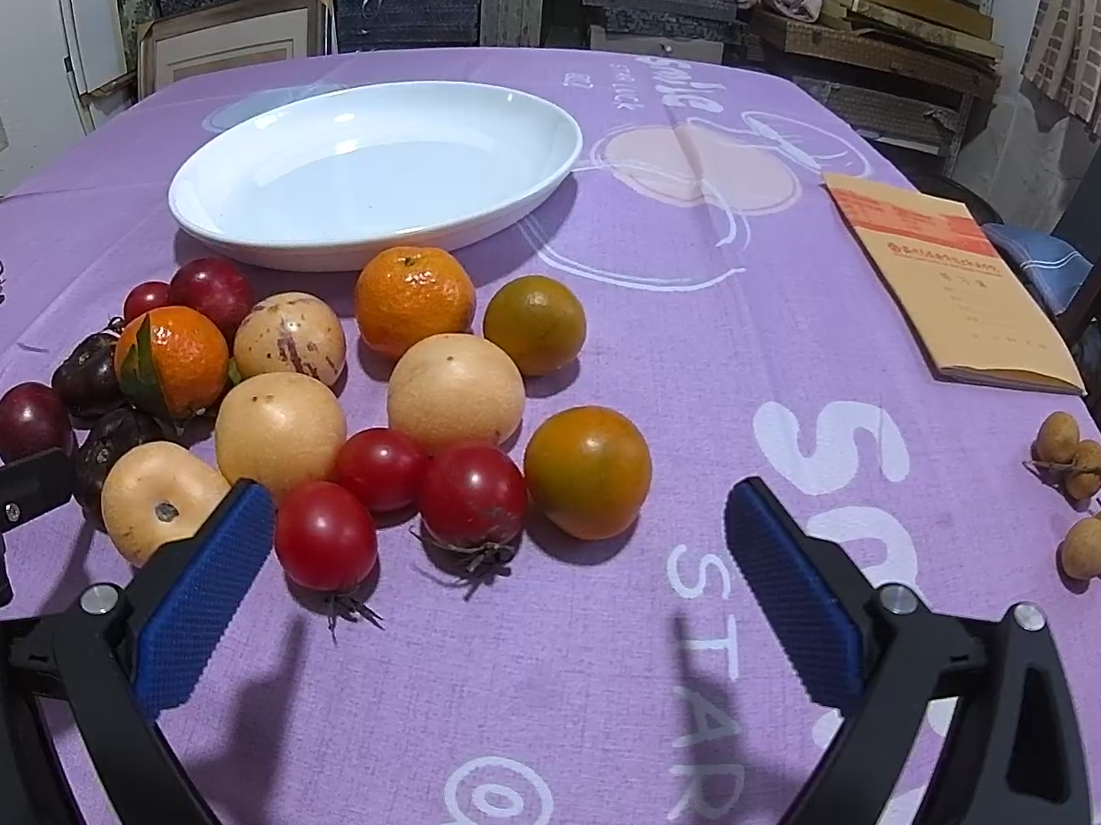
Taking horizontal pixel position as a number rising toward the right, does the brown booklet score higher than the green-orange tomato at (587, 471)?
yes

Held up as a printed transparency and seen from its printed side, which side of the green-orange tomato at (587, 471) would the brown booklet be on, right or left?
right

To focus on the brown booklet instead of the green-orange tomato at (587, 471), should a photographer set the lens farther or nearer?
farther

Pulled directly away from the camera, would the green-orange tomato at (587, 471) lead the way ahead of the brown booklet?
no

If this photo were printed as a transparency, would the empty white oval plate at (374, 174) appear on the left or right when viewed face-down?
right

